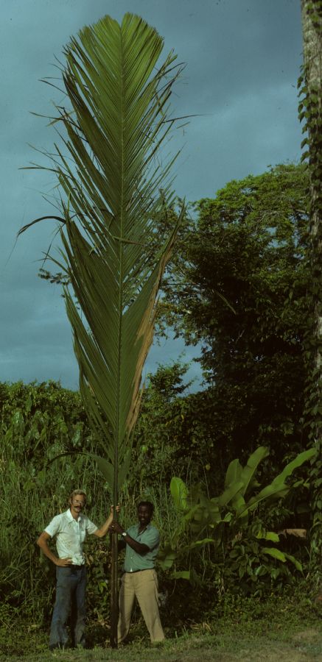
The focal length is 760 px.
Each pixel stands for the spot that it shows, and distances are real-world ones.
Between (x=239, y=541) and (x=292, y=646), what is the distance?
192cm

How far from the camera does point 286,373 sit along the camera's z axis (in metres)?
11.2

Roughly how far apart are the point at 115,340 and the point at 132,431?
1103 millimetres

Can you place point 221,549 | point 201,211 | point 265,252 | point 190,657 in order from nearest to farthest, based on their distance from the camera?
point 190,657, point 221,549, point 265,252, point 201,211

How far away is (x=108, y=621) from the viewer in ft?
25.8

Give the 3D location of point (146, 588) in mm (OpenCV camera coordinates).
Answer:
(-139, 2432, 7199)

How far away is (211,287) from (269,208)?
32.4 ft

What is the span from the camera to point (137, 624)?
7.96 m

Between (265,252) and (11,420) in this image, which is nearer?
(11,420)

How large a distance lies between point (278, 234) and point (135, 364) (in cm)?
1458

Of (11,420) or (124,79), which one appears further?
(11,420)

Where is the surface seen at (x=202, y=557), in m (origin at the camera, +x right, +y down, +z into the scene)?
(0.46, 2.55, 8.56)

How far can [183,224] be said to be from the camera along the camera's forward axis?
18.5 m

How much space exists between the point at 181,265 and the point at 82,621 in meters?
10.5

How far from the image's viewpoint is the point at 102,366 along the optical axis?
655cm

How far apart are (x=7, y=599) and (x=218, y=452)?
15.2ft

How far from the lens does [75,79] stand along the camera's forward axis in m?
6.67

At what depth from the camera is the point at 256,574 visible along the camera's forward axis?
27.8 ft

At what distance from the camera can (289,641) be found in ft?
23.6

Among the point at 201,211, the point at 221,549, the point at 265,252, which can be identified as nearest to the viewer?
the point at 221,549

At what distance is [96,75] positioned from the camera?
671 cm

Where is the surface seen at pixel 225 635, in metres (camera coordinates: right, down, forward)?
(0.63, 2.95, 7.37)
